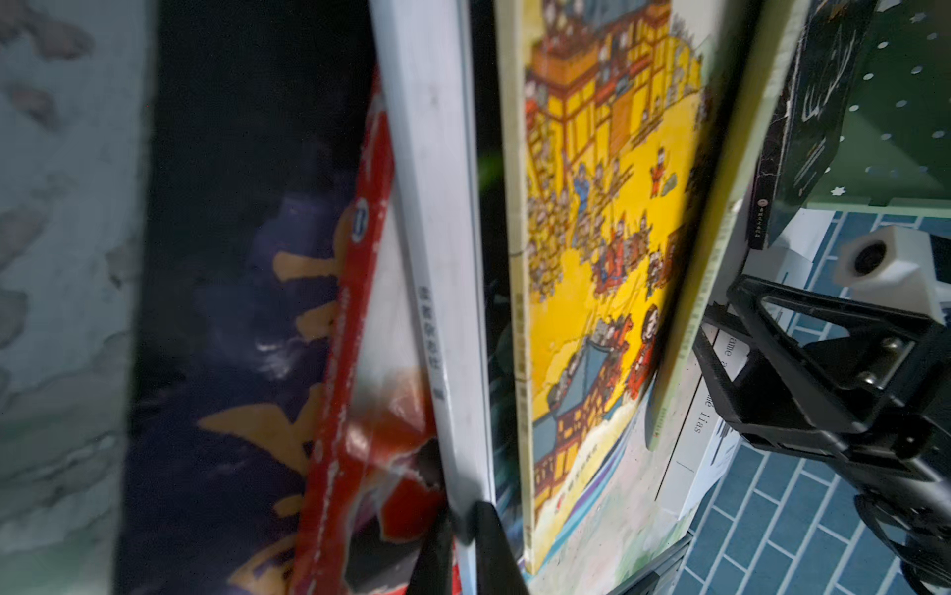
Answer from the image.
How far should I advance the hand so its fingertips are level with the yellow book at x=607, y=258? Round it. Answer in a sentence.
The approach-axis offset between the TCP and the yellow book at x=607, y=258 is 3 centimeters.
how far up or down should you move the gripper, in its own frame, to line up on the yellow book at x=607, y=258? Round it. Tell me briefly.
Shift 6 centimeters up.
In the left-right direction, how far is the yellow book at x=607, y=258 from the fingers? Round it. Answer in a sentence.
The left-right offset of the yellow book at x=607, y=258 with respect to the end effector is 4 centimeters right.
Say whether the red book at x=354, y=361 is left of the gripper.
Yes
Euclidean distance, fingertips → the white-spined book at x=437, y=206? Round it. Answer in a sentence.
The distance from the fingertips to the white-spined book at x=437, y=206 is 8 centimeters.
